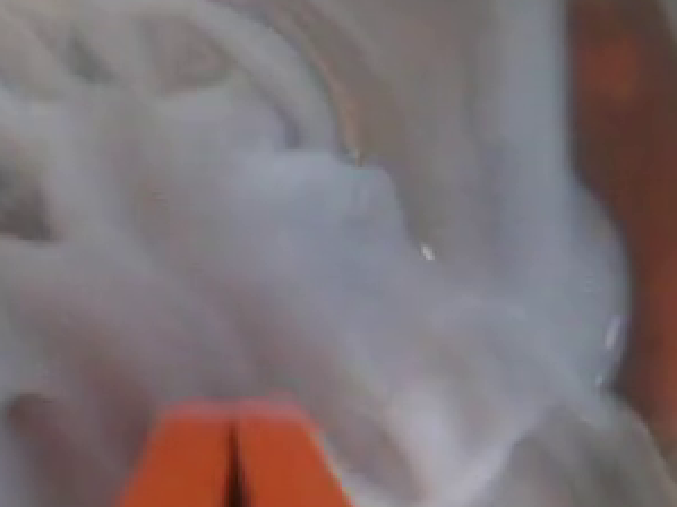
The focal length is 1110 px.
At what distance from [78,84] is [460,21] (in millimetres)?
43

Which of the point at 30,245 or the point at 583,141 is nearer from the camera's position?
the point at 30,245

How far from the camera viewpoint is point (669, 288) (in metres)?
0.14

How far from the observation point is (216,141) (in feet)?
0.39

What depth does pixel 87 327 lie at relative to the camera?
11.5 centimetres

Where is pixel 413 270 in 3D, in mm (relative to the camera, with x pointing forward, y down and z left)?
(127, 2, -8)

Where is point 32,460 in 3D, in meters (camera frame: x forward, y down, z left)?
(0.114, 0.021, 0.032)

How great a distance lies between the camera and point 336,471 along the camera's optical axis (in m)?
0.13

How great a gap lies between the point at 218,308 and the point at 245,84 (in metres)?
0.02

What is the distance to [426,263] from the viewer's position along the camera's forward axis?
0.13 metres

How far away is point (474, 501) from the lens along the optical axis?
5.22 inches

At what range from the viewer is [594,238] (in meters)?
0.14

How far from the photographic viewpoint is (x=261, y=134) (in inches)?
4.69

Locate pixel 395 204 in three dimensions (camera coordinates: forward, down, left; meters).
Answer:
(0.126, -0.005, -0.006)

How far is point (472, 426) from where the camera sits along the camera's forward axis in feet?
0.43

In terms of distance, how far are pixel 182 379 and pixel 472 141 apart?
4.2 centimetres

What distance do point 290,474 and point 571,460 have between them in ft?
0.15

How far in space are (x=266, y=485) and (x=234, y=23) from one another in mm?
48
